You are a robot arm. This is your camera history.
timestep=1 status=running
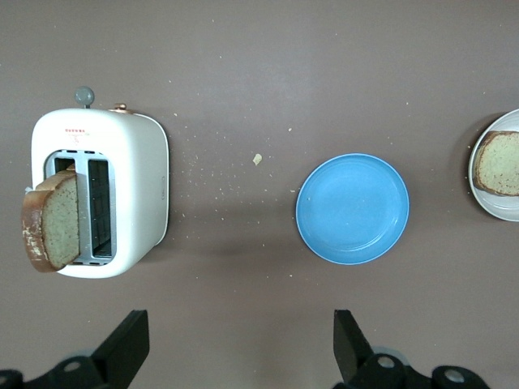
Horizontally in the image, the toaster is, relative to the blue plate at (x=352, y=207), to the left.
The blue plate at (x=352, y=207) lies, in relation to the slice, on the right side of it in the image.
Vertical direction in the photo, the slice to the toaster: up.
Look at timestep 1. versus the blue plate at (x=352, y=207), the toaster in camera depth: closer
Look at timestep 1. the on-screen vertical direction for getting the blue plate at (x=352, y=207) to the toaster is up
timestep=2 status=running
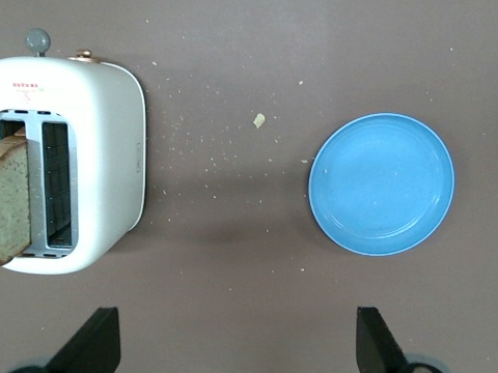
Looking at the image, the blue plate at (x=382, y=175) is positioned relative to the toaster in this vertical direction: down.
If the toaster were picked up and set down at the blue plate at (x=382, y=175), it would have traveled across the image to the right.
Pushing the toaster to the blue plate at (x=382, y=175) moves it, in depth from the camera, farther
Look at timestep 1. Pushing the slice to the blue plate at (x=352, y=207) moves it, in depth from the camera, farther
